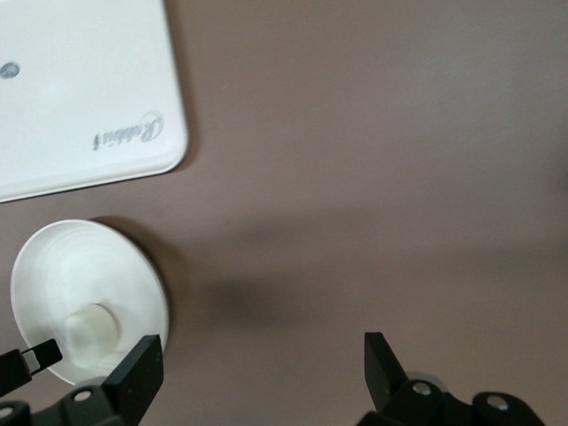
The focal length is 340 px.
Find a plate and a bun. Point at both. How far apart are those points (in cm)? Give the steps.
Plate: at (88, 265), depth ~ 38.1 cm
Bun: at (88, 328), depth ~ 37.9 cm
Difference in the image plane ~ 7.0 cm
Depth difference = 38.1 - 37.9 = 0.2 cm
Straight-line distance = sqrt(difference in the image plane**2 + depth difference**2) = sqrt(7.0**2 + 0.2**2) = 7.0 cm
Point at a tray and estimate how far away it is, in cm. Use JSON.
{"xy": [79, 88], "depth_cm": 35.2}
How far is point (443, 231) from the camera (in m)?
0.30
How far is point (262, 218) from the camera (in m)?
0.34
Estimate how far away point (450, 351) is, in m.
0.32
